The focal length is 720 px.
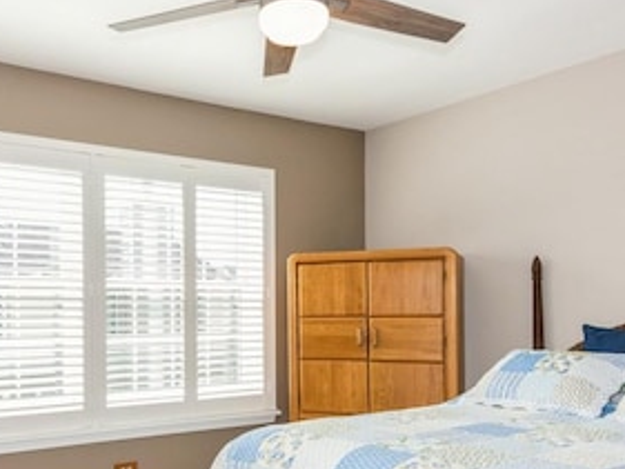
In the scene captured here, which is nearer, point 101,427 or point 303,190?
point 101,427

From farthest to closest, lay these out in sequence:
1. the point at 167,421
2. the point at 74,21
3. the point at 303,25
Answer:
the point at 167,421, the point at 74,21, the point at 303,25

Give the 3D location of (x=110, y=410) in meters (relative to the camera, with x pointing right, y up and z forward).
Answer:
(-1.19, -1.03, 4.00)

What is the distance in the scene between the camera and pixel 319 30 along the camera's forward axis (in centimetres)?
245

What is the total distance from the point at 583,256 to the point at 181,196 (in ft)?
7.76

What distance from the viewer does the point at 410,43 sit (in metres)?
3.81

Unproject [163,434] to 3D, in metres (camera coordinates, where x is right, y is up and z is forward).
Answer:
(-0.92, -1.23, 4.21)

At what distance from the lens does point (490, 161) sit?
4673 millimetres

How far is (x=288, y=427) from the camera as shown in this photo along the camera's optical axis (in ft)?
8.77

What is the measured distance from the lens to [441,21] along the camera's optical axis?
2687 millimetres

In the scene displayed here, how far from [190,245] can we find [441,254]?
5.01 feet

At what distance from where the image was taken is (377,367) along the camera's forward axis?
14.2 feet

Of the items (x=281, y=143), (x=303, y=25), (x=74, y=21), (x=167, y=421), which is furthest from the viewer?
(x=281, y=143)

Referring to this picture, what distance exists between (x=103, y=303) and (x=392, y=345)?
1.73 meters

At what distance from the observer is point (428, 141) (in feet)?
16.6

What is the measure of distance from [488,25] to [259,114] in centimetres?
176

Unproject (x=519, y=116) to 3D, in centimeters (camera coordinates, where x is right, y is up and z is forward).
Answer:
(120, 67, 453)

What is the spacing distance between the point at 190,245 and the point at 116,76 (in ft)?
3.57

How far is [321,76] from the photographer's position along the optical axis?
426cm

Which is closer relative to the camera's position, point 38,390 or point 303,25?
point 303,25

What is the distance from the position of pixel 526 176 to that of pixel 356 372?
1.53 m

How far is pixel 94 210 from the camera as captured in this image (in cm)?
408
